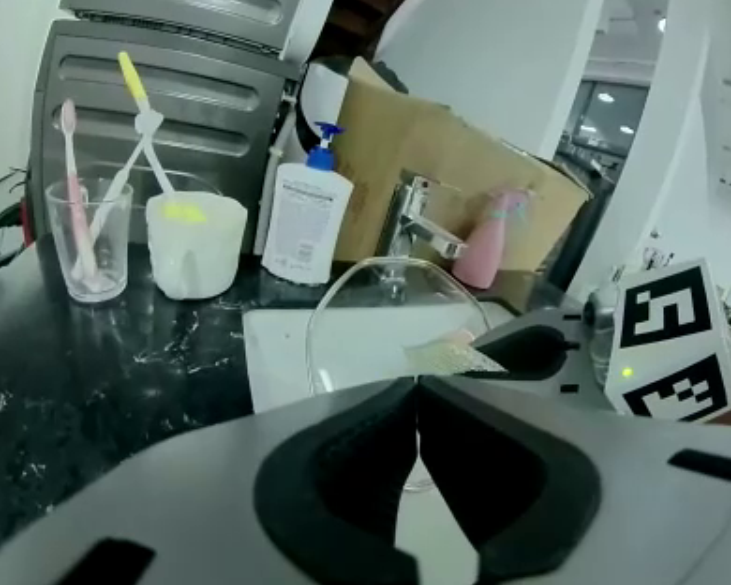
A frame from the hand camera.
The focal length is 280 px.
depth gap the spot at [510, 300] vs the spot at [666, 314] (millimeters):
415
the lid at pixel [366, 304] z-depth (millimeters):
394
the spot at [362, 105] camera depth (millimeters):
576
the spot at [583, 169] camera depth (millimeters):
1020
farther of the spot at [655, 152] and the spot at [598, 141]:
spot at [598, 141]
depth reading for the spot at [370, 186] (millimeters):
553
